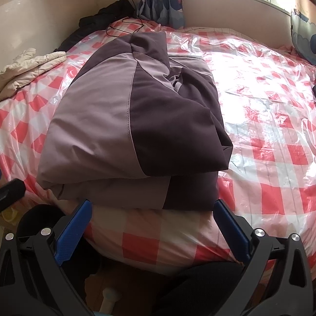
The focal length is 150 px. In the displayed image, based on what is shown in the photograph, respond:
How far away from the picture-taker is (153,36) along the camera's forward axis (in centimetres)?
22.5

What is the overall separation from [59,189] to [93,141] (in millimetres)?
122

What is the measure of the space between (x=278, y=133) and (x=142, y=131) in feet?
1.13

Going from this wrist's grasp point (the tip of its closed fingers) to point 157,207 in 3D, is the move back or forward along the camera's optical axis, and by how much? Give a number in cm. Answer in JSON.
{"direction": "forward", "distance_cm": 6.2}

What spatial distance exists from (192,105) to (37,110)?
0.45m

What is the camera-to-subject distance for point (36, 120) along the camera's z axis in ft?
1.03

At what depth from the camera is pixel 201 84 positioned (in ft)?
0.70

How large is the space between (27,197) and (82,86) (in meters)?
0.28

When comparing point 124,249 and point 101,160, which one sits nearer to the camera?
point 101,160

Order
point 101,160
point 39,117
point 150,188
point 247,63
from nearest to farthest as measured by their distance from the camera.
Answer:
point 101,160 → point 150,188 → point 39,117 → point 247,63

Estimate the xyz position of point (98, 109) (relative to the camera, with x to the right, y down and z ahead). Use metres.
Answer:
(-0.069, -0.057, 0.160)

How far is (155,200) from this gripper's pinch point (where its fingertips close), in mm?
61

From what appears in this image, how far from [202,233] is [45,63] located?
731 millimetres

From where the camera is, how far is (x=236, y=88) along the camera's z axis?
1.266ft

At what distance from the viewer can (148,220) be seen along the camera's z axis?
8.04 inches

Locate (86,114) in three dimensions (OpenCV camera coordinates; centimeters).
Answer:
(-8.6, -5.3, 16.3)

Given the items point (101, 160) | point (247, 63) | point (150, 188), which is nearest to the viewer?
point (101, 160)

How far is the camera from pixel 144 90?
15.9 centimetres

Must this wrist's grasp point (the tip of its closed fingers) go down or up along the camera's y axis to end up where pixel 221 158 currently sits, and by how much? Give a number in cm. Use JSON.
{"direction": "up", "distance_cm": 3.6}

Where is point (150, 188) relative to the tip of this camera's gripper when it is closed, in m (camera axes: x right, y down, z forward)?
(-0.005, 0.001, 0.056)

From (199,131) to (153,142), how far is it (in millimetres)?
45

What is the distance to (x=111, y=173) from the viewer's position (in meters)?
0.15

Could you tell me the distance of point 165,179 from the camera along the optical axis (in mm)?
182

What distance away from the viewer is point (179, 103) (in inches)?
5.74

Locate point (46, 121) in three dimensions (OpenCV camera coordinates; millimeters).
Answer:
(-306, -102, 324)

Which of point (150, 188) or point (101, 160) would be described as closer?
point (101, 160)

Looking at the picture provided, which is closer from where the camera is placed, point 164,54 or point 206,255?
point 206,255
